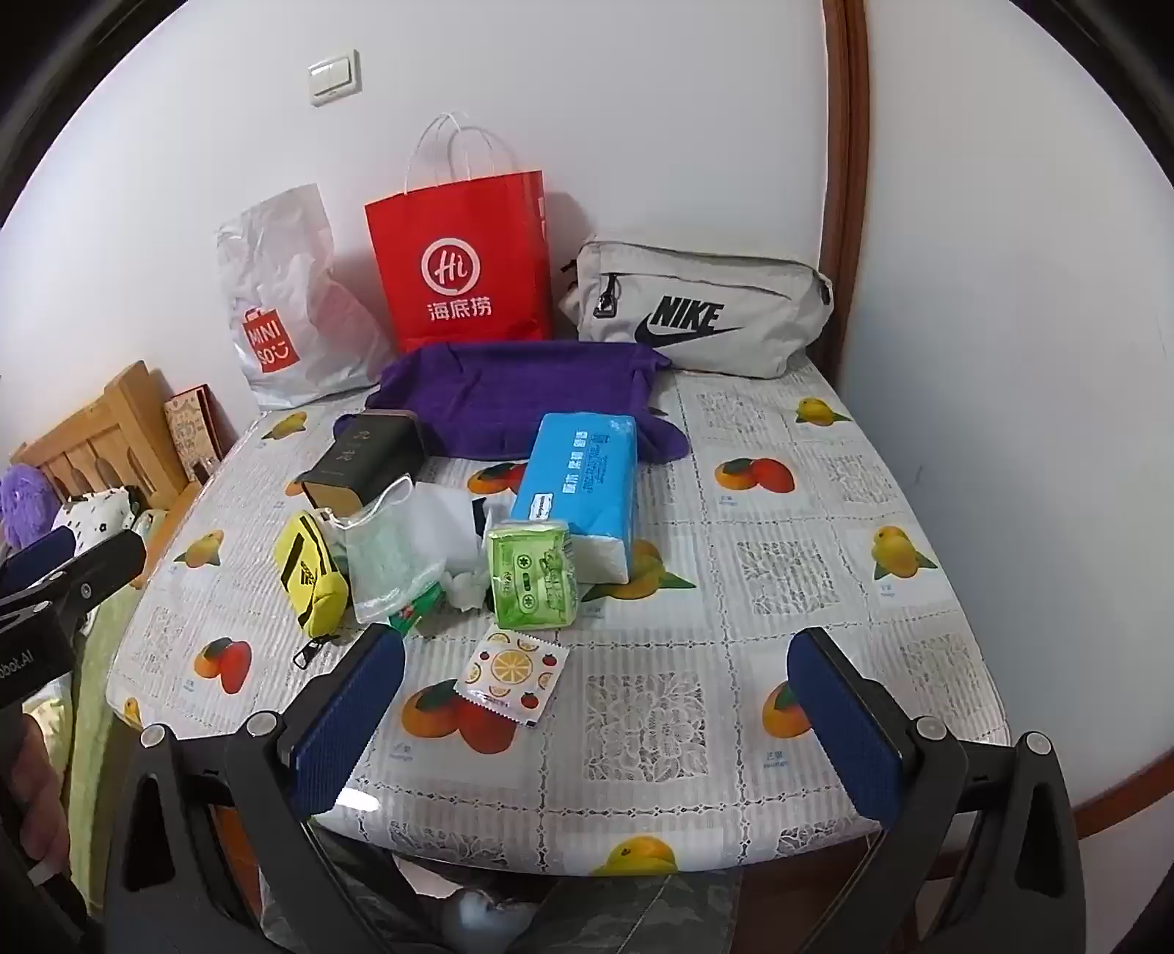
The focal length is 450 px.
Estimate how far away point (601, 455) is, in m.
0.37
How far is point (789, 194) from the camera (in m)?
0.57
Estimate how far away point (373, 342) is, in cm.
59.5
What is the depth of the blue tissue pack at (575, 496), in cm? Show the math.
Actual size ≈ 9.0 cm
Opposite edges: (518, 492), (634, 501)
Size in the image = √((634 - 518)² + (501 - 492)²) = 116 px
Distance from the camera = focal length · actual size / size in the image = 450 · 9.0 / 116 = 34.9 cm
